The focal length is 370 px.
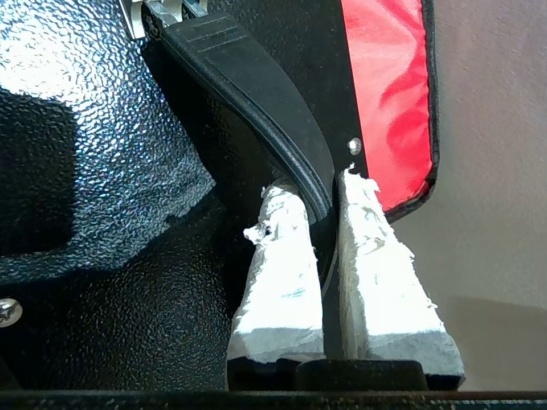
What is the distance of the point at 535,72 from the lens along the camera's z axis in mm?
273

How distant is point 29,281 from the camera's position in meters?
0.13

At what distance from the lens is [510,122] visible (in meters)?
0.30

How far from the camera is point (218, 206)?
16.2 centimetres

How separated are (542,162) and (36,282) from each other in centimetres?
35.9

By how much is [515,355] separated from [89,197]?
490mm

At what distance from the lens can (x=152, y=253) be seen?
0.15m

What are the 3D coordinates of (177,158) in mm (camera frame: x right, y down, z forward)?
(-38, -18, 149)

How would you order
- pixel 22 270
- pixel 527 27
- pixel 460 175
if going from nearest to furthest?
pixel 22 270, pixel 527 27, pixel 460 175

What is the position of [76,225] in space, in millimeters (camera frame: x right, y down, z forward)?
(-69, 7, 133)

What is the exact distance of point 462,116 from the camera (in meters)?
0.33

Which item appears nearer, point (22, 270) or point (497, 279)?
point (22, 270)

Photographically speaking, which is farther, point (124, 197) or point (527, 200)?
point (527, 200)

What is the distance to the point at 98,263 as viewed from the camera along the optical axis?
139mm

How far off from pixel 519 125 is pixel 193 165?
28.5cm

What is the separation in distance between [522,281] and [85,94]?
418 mm

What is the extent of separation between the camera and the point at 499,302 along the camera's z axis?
1.307 ft

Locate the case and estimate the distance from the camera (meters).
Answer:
(67, 114), 0.126 meters
